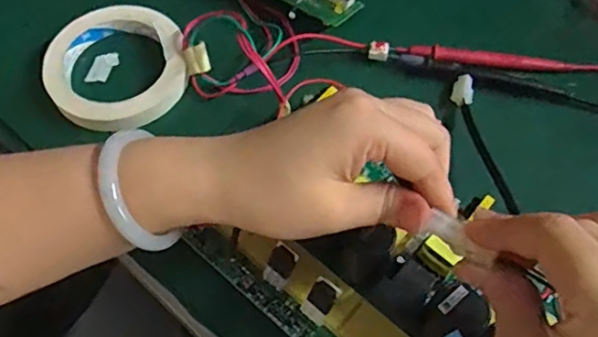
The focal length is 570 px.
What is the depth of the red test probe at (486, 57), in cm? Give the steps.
Edges: (396, 48), (576, 70)
Actual size: about 13.6 cm
Size in the image = sqrt((576 - 396)^2 + (70 - 48)^2) = 181 px
Depth = focal length * actual size / size in the image = 570 * 13.6 / 181 = 42.8 cm
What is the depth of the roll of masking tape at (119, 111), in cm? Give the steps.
Edges: (41, 68), (186, 68)
Actual size: about 10.6 cm
Size in the image = 186 - 41 = 145 px
Depth = focal length * actual size / size in the image = 570 * 10.6 / 145 = 41.7 cm
